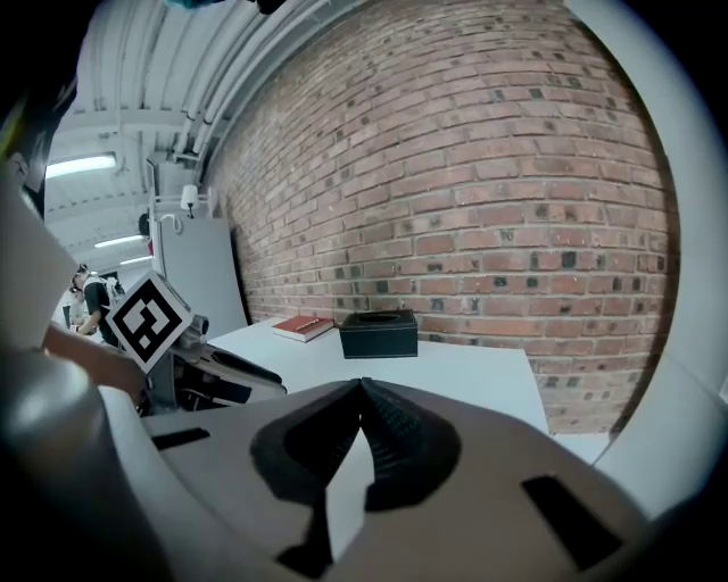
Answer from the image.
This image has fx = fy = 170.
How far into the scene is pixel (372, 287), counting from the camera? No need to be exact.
approximately 58 cm
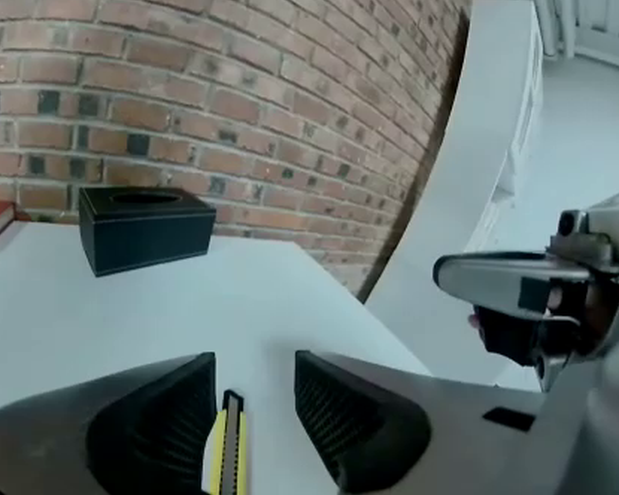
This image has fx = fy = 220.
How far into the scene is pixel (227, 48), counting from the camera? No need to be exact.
approximately 32 cm
